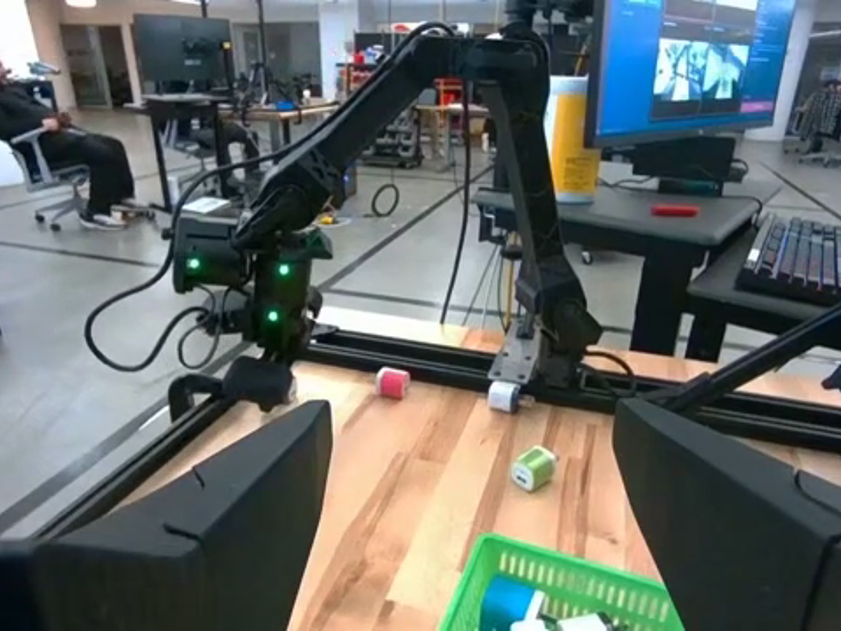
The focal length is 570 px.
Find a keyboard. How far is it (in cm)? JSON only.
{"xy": [798, 269], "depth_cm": 86.7}
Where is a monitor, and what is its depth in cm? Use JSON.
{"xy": [183, 42], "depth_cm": 386.0}
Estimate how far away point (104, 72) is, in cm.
541.0
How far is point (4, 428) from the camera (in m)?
2.09
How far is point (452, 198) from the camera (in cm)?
534.7
